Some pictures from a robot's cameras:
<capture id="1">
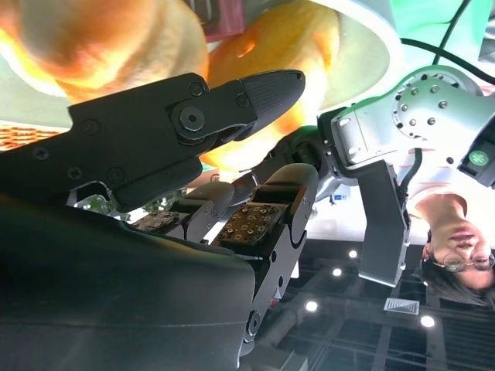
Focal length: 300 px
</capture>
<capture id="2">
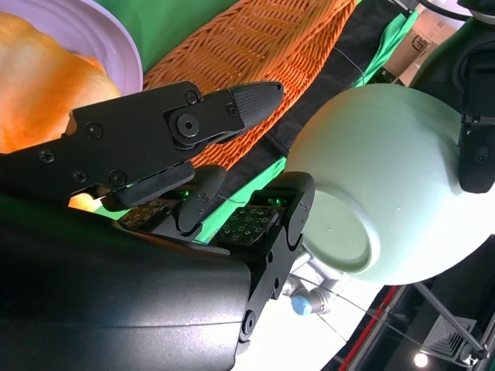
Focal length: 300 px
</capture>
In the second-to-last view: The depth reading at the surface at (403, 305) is 2.8 m.
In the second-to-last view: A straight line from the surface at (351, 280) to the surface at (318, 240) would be 0.8 m long.
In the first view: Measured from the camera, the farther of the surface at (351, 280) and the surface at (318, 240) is the surface at (318, 240).
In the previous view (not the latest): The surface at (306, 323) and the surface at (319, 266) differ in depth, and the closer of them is the surface at (306, 323).
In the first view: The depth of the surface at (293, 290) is 3.7 m.
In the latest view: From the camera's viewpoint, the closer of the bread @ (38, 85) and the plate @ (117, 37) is the bread.
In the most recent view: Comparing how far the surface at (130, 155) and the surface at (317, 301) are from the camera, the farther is the surface at (317, 301).
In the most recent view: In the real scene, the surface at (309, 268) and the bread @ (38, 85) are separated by 1.4 m, point to point.
